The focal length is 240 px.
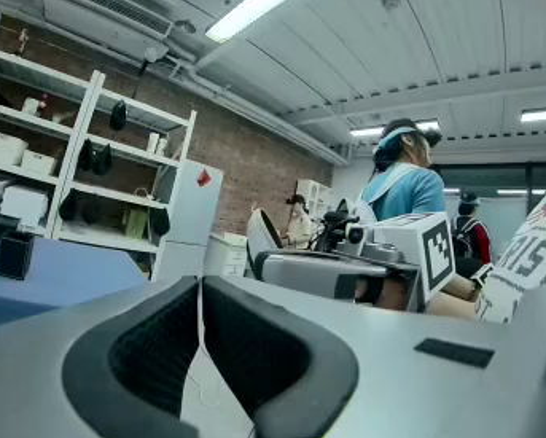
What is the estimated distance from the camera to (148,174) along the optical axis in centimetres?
241.7

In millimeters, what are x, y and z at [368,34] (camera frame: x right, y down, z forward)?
(997, -1596, 1849)

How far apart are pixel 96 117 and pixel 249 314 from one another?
273.7cm

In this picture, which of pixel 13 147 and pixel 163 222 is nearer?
pixel 13 147

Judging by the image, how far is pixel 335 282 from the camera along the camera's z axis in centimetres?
20.2

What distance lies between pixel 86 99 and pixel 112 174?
951 mm

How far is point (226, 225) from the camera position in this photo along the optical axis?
11.294ft

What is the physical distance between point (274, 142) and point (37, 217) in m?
3.48

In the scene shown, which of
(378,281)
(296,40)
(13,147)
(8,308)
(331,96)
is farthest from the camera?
(331,96)

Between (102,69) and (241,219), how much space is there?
274.7 centimetres

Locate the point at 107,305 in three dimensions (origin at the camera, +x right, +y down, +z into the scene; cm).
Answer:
(-5.1, 3.1, 6.6)

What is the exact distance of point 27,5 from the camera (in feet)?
3.03

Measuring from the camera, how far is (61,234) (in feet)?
4.59

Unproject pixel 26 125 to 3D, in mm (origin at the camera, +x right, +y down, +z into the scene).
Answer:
(-2249, -779, 1338)

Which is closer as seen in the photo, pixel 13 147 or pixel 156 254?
pixel 13 147

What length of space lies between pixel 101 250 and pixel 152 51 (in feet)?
6.20

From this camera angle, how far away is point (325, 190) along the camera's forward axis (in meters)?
4.67

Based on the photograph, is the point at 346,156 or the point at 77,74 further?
the point at 346,156

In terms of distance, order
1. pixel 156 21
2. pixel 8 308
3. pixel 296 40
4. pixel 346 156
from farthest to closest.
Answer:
pixel 346 156, pixel 296 40, pixel 156 21, pixel 8 308

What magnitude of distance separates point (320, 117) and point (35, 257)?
3.68 m

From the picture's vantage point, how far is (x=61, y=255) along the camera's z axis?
28.72 inches

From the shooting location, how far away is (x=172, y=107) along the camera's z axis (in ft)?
8.26

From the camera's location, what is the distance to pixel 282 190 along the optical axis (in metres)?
4.22
